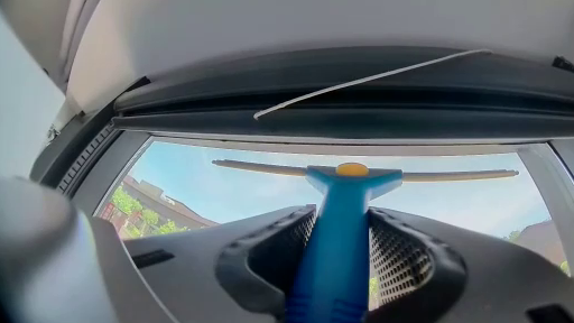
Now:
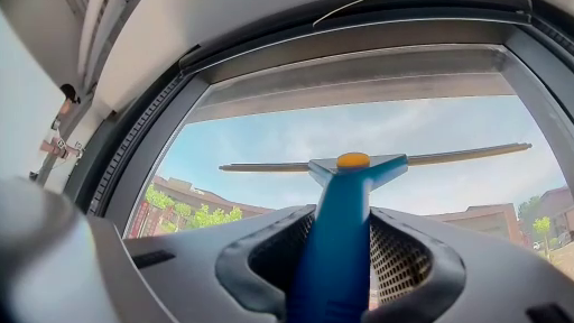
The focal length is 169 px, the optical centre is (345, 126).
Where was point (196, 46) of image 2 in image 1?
[144, 80]
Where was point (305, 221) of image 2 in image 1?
on the gripper
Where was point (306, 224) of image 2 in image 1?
on the gripper
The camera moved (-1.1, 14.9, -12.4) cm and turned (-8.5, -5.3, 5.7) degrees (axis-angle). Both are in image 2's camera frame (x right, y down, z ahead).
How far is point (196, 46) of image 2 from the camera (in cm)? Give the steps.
Match in image 1: (144, 80)
Lens distortion: too large to triangulate
Depth ≈ 38.5 cm
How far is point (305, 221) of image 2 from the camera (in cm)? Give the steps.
Match in image 1: it moves with the camera, so can't triangulate
Depth ≈ 8.4 cm
